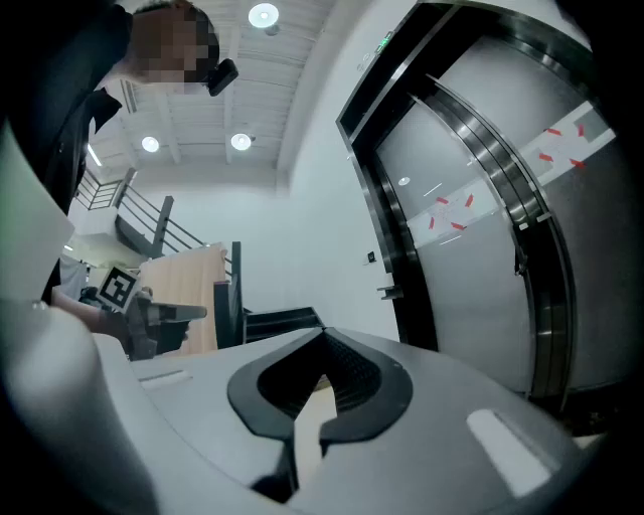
In this picture, how far from the camera is the spot at pixel (323, 113)?
roughly 2.22 m
does the spot at pixel (432, 164) sit closer to the lens than the spot at pixel (196, 213) does
Write 1 for yes and 0 for no.
1
How far off is the spot at pixel (432, 164) from the spot at pixel (323, 113)?
roughly 2.46 m
How far apart are the spot at pixel (319, 127) and the spot at pixel (301, 185) in real space, point to point?
roughly 1.30 m
Estimate how far from the lens the spot at pixel (319, 127) is.
roughly 2.37 m
Is the spot at pixel (301, 185) or is the spot at pixel (435, 320) the farther one from the camera?
the spot at pixel (301, 185)
Using depth, how far is the spot at pixel (435, 320) from the spot at pixel (196, 213)?
roughly 5.41 m
What's the range from the camera to the spot at pixel (219, 168)?
roughly 4.22 m
